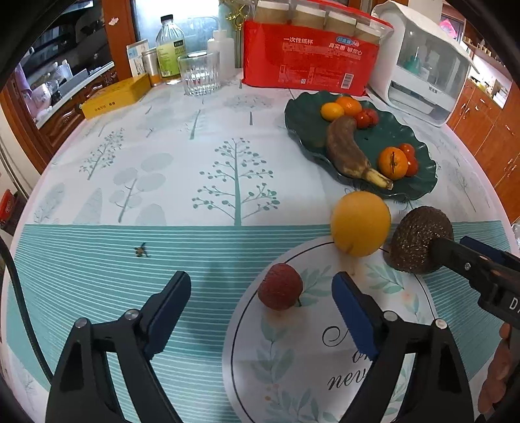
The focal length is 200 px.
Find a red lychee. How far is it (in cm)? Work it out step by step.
Pixel: (280, 288)
Endpoints: (269, 308), (293, 268)
Size in pixels = √((293 - 269)² + (308 - 268)²) = 47 px
True size ≈ 3.1 cm
Depth = focal length × true size / size in pixels = 200 × 3.1 / 47 = 13.2 cm
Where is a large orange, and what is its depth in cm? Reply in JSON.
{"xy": [351, 104], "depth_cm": 25.2}
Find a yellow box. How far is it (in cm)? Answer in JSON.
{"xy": [123, 93], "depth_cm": 30.5}
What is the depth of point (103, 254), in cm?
15.3
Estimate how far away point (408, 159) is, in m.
0.199
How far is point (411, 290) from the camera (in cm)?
14.2
